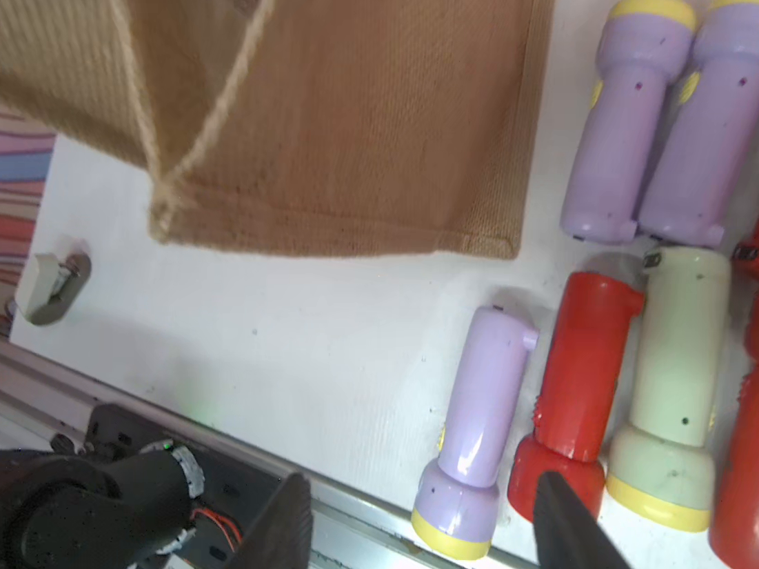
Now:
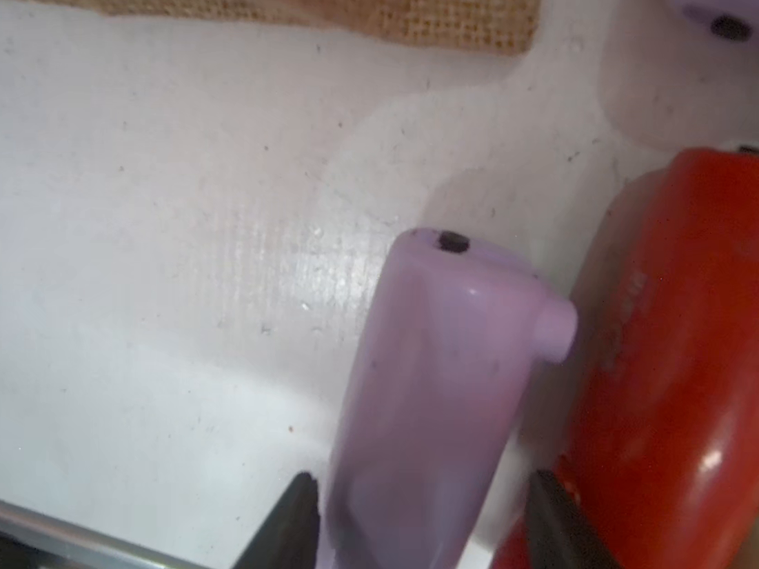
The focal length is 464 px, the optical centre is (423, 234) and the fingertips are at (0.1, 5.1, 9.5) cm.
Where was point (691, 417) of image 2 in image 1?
[568, 369]
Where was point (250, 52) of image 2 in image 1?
[413, 260]
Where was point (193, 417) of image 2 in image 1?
[387, 404]
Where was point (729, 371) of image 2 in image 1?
[579, 349]
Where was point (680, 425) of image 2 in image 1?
[565, 374]
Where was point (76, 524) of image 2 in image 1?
[317, 471]
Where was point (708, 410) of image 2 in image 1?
[574, 365]
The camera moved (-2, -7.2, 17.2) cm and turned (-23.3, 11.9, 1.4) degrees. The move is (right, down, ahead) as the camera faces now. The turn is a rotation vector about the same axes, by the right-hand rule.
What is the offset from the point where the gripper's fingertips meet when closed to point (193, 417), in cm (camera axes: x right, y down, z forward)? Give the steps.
Match in image 1: (387, 404)
Lens distortion: small
With the camera's turn undone = (387, 404) rotated by (23.3, -11.9, -1.4) degrees = (293, 212)
Parallax in y = 212 − 417 = -205 px
Pixels from centre = 212 − 234 = -22 px
Depth = (focal length × move down − pixels from centre × move ahead) ÷ parallax = (464 × (-7.2) − (-22) × 17.2) ÷ (-205) = (-3340.8 − (-378.4)) ÷ (-205) = -2962.4 ÷ (-205) = 14.5 cm
Right of the camera ≈ -7.1 cm
Down from the camera ≈ 5.3 cm
Offset = (right, down, depth) − fingertips = (-7.1, 5.3, 14.5) − (0.1, 5.1, 9.5) = (-7.2, 0.2, 5.0) cm
Between the fingers? no
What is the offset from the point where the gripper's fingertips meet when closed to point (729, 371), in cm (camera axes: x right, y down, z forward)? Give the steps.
Match in image 1: (579, 349)
Lens distortion: small
With the camera's turn undone = (579, 349) rotated by (23.3, -11.9, -1.4) degrees = (475, 153)
Parallax in x = 475 − 729 = -254 px
Pixels from centre = 475 − 423 = 52 px
Depth = (focal length × move right − pixels from centre × move ahead) ÷ parallax = (464 × (-2) − 52 × 17.2) ÷ (-254) = (-928 − 894.4) ÷ (-254) = -1822.4 ÷ (-254) = 7.2 cm
Right of the camera = (x − centre x) × depth ÷ focal length = (729 − 423) × 7.2 ÷ 464 = 4.7 cm
Down from the camera = (y − centre y) × depth ÷ focal length = (371 − 234) × 7.2 ÷ 464 = 2.1 cm
Offset = (right, down, depth) − fingertips = (4.7, 2.1, 7.2) − (0.1, 5.1, 9.5) = (4.6, -3.0, -2.3) cm
Between the fingers? no
